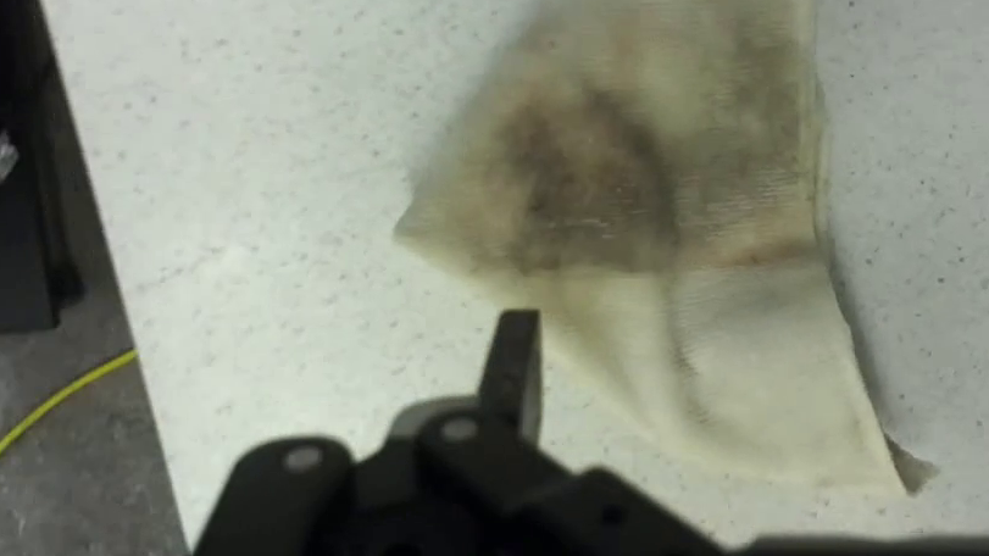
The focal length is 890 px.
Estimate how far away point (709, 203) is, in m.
0.318
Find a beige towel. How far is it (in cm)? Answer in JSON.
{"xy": [620, 192], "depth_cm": 31.3}
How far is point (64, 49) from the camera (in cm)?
27.9
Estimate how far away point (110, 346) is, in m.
1.142
